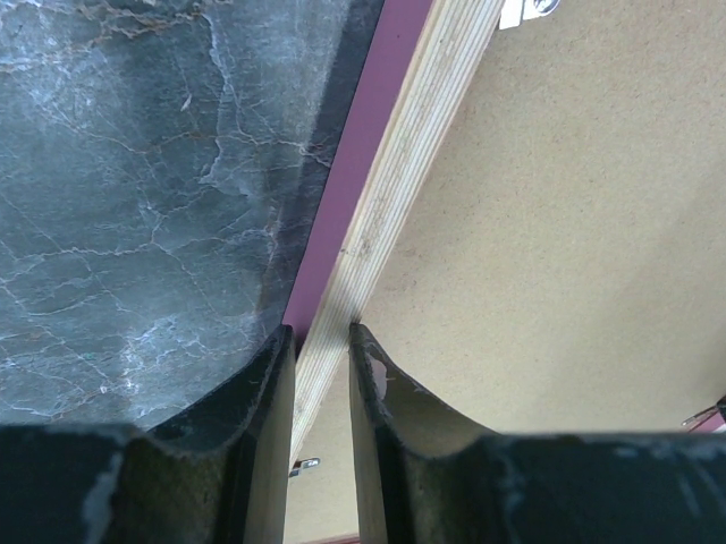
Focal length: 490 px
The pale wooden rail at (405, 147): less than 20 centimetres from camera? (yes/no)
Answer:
Yes.
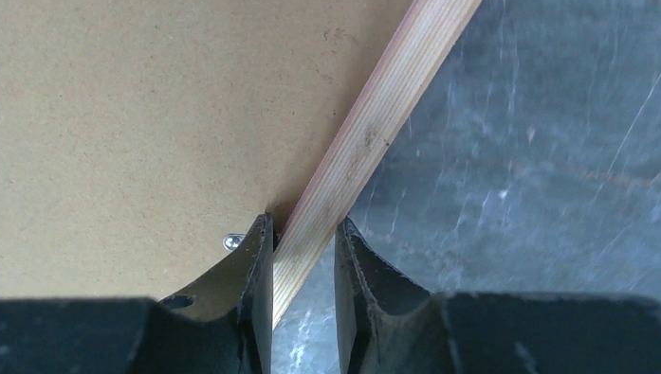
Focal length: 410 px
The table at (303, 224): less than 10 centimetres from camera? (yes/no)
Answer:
No.
